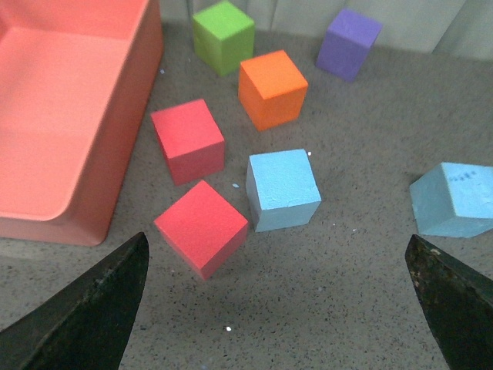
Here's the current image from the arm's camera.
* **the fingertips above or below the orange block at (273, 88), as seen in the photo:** Below.
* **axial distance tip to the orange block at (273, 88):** 0.279 m.
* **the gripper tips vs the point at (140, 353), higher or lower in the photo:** Higher.
